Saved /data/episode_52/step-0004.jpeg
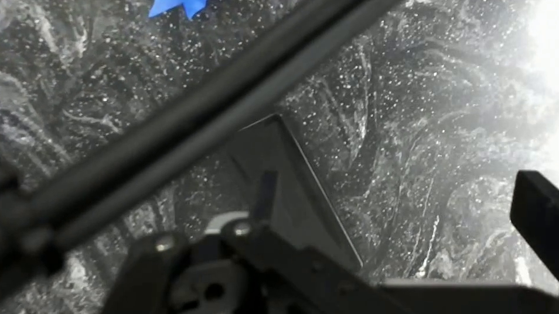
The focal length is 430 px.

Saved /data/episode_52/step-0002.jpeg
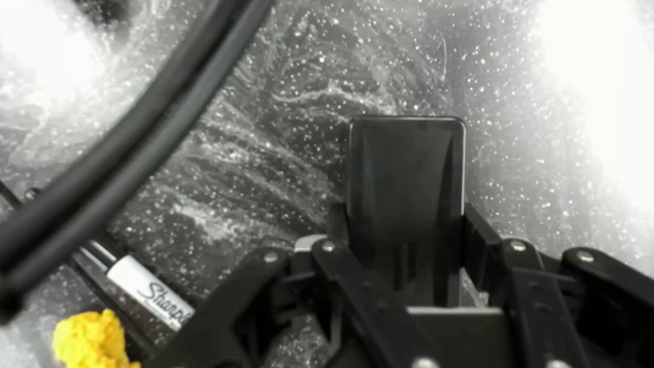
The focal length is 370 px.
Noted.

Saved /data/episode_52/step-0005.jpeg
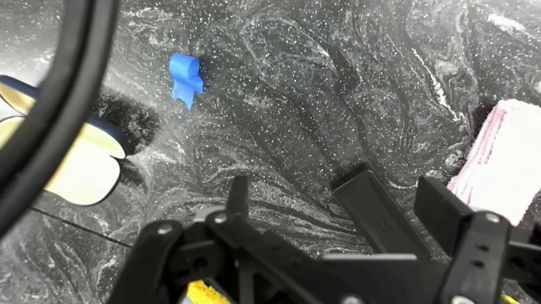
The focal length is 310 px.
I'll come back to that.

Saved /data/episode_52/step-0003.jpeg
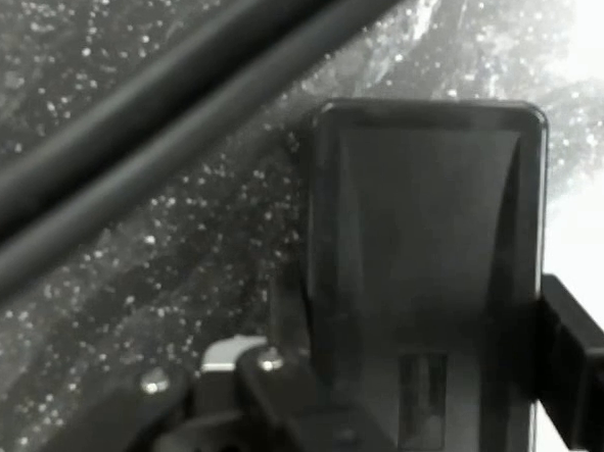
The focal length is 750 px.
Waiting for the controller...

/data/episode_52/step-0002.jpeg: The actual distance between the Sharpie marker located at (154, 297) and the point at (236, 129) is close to 3.4 inches.
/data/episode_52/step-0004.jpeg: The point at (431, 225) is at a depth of 12.3 inches.
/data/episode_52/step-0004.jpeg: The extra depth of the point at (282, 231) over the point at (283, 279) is 8.9 inches.
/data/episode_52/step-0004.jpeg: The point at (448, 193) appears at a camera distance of 12.1 inches.
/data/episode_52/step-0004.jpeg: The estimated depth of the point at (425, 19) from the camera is 10.9 inches.
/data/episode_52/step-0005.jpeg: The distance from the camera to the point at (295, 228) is 14.6 inches.
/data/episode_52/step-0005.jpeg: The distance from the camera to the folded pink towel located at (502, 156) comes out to 11.9 inches.
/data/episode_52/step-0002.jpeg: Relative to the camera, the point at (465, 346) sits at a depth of 3.3 inches.
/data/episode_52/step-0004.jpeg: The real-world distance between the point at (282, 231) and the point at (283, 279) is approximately 9.0 inches.
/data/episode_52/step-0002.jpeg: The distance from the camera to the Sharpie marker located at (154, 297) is 6.8 inches.
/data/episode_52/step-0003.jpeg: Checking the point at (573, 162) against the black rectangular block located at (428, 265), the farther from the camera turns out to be the point at (573, 162).
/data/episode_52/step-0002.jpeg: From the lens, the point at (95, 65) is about 6.7 inches away.
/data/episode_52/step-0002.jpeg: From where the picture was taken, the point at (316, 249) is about 4.8 inches away.
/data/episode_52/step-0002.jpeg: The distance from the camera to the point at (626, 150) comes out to 7.2 inches.
